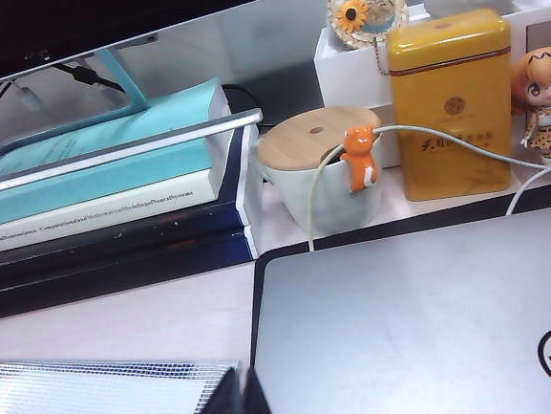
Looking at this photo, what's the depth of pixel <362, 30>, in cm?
Around 36.5 centimeters.
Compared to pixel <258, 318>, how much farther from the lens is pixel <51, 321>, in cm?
Around 9.4 centimeters.
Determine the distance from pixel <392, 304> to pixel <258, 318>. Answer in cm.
Around 8.5 centimeters.
